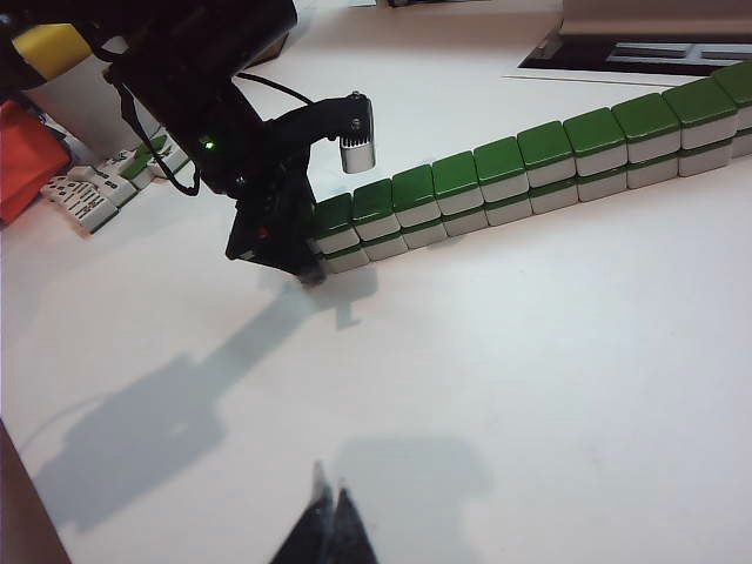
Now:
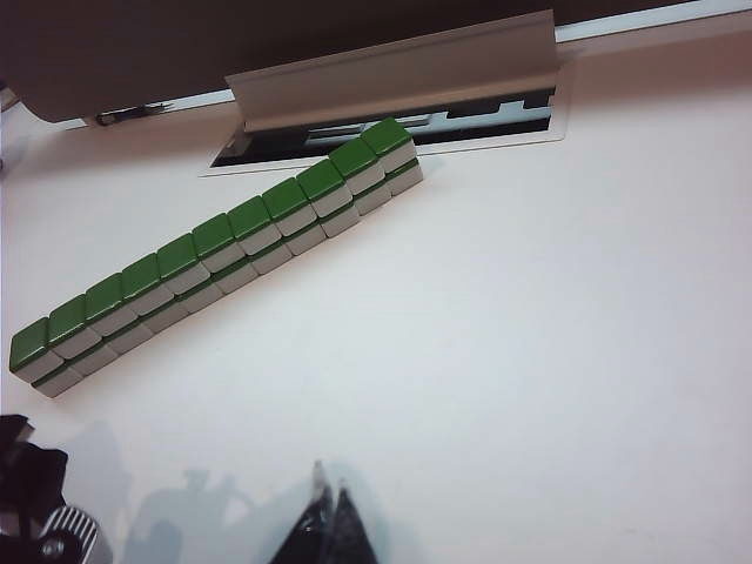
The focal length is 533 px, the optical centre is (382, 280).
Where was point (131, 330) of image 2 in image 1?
[428, 228]
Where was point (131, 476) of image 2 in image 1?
[419, 379]
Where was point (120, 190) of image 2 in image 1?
[410, 78]
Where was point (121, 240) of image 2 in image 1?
[411, 130]
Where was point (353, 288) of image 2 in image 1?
[715, 248]
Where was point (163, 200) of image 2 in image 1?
[459, 96]
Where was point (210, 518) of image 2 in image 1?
[513, 458]
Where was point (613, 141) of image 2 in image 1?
out of view
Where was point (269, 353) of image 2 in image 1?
[591, 296]
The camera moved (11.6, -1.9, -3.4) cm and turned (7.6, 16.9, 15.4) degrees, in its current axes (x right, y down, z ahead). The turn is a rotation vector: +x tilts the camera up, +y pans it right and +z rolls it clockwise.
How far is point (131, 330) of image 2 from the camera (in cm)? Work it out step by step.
In image 1: (428, 228)
Lens distortion: small
Corrected for the turn = (428, 228) rotated by (-7.6, -16.9, -15.4) degrees = (265, 309)
Shift in x = 265 − 131 = 134 px
Pixels from centre = 265 − 382 = -117 px
Depth = (focal length × move right − pixels from centre × move ahead) ÷ shift = (533 × 11.6 − (-117) × (-3.4)) ÷ 134 = (6182.8 − 397.8) ÷ 134 = 5785 ÷ 134 = 43.2 cm
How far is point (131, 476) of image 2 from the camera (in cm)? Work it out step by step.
In image 1: (419, 379)
Lens distortion: small
Corrected for the turn = (419, 379) rotated by (-7.6, -16.9, -15.4) degrees = (297, 464)
Shift in x = 297 − 131 = 166 px
Pixels from centre = 297 − 382 = -85 px
Depth = (focal length × move right − pixels from centre × move ahead) ÷ shift = (533 × 11.6 − (-85) × (-3.4)) ÷ 166 = (6182.8 − 289) ÷ 166 = 5893.8 ÷ 166 = 35.5 cm
